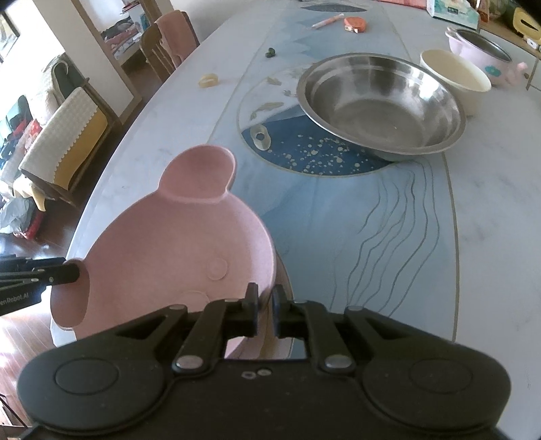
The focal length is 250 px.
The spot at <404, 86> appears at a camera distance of 249 millimeters.
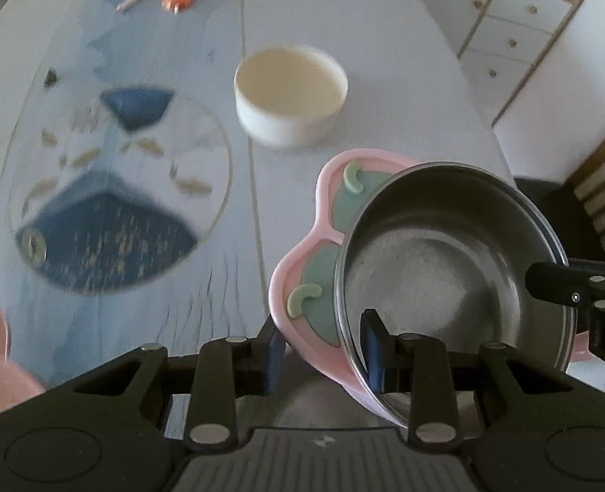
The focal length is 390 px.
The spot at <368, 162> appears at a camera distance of 163 millimeters.
